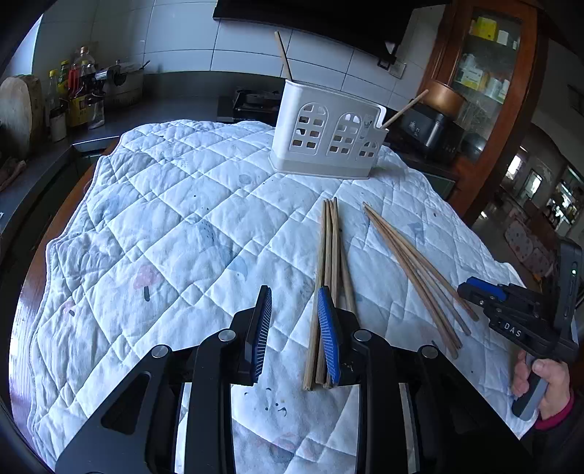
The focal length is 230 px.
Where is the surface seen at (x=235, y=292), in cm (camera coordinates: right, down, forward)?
(-4.9, 4.8, 18.1)

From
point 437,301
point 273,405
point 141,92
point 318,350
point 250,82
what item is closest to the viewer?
point 273,405

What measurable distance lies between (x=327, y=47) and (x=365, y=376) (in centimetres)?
120.5

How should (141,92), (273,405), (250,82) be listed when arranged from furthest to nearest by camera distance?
1. (250,82)
2. (141,92)
3. (273,405)

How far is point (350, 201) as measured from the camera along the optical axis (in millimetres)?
334

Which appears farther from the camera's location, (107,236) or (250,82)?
(250,82)

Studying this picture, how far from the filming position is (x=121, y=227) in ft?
0.642

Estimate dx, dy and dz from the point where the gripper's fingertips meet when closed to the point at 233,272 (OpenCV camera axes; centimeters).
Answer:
(-5.5, -0.2, 6.4)

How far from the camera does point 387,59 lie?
2.683ft

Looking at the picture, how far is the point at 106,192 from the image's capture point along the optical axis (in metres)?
0.225

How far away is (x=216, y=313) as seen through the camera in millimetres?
163

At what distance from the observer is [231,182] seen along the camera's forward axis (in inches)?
11.61

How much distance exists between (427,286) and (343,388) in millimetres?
169

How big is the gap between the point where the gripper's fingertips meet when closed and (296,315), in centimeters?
5.8

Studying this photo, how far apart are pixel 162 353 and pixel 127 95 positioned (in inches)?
37.46

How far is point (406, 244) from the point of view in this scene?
0.279 metres

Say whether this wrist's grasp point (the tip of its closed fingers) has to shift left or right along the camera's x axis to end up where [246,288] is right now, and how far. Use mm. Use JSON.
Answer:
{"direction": "left", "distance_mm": 41}

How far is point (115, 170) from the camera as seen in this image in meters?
0.255

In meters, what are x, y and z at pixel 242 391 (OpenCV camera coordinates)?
(-0.035, 0.106, 0.124)

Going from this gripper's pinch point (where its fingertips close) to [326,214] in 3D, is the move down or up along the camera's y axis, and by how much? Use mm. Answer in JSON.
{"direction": "up", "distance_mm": 61}

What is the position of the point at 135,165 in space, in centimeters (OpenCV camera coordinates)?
(-24.9, -11.0, 27.6)

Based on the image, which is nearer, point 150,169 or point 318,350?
point 318,350

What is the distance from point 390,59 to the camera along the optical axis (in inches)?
32.28

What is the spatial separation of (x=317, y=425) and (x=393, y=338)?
106 millimetres

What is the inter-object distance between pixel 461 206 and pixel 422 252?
96.3 centimetres

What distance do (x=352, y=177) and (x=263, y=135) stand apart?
21.4cm

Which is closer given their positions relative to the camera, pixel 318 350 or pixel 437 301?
pixel 318 350
